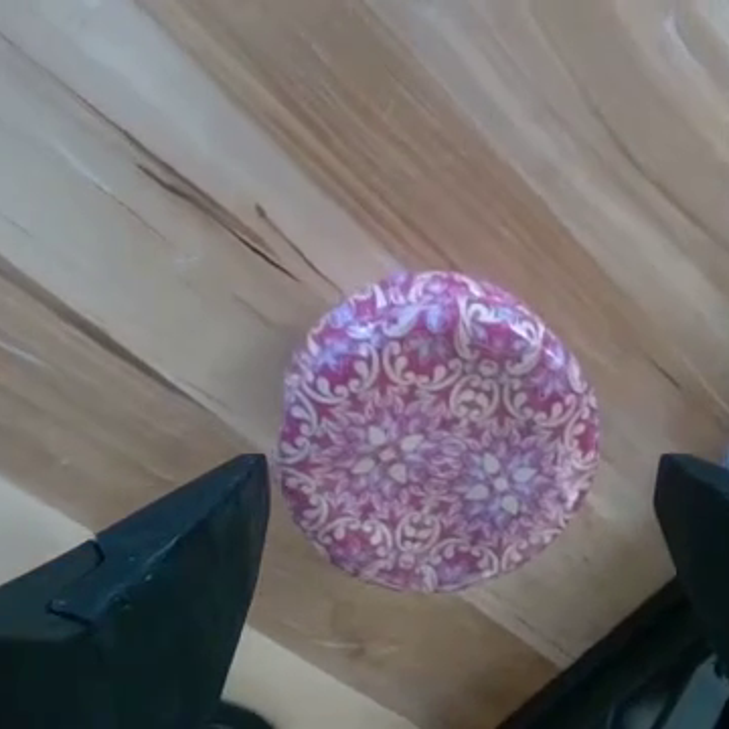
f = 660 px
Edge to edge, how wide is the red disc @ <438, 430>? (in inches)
2.4 in

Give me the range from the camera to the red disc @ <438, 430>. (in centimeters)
12.6 cm

